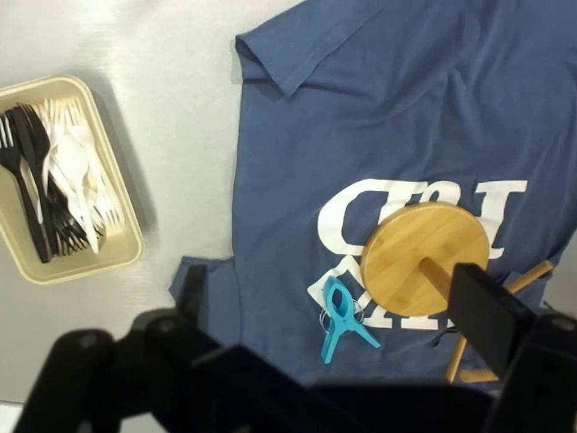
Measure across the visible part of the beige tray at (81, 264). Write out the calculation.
Actual size ≈ 22.6 cm
Edge pixels: (11, 86), (82, 276)
Apparent size = √((82 - 11)² + (276 - 86)²) = 203 px
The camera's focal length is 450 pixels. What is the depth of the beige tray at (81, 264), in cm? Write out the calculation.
Depth = focal length × actual size / apparent size = 450 × 22.6 / 203 = 50.1 cm
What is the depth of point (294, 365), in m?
0.672
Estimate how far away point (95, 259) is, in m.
0.557
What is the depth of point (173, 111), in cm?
52.0
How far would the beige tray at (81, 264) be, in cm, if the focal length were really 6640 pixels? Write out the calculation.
Depth = focal length × actual size / apparent size = 6640 × 22.6 / 203 = 739.2 cm
